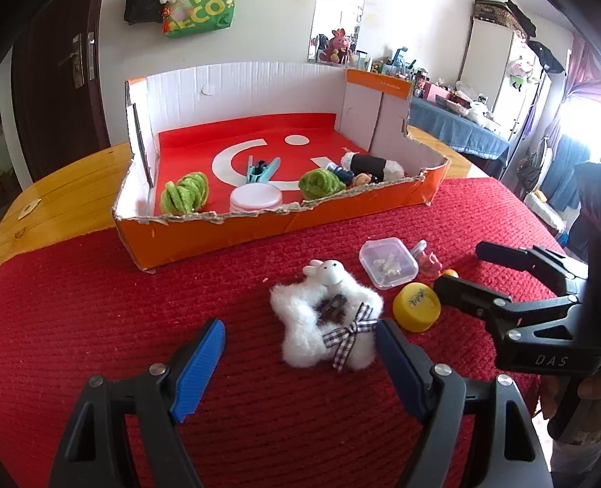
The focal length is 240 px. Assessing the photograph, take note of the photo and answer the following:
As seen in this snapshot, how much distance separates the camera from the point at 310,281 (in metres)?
0.127

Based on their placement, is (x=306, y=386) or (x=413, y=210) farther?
(x=413, y=210)

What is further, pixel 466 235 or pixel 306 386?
pixel 466 235

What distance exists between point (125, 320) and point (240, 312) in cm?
7.3

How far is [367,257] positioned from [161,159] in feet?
0.840

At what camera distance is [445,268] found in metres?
0.165

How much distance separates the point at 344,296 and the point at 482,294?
0.082 meters

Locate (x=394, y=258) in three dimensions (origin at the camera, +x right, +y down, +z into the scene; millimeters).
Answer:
(62, 9, 148)

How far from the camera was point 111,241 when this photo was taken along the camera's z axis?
0.148 meters

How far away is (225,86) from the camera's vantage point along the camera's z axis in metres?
0.243

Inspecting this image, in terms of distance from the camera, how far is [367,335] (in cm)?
10.8

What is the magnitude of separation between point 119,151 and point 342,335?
41.8 centimetres

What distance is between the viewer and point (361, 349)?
0.339ft

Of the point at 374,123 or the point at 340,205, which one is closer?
the point at 340,205

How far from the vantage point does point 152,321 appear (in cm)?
11.1

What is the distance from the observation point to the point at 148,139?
7.89 inches

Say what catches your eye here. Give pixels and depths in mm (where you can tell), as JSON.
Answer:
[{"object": "white fluffy plush", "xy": [323, 320], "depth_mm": 114}, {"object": "clear plastic case", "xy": [389, 261]}, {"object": "yellow cap", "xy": [416, 306], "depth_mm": 124}, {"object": "orange cardboard box", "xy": [280, 226], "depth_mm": 155}]

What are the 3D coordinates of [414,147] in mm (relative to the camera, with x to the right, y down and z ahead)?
(127, -110, 232)
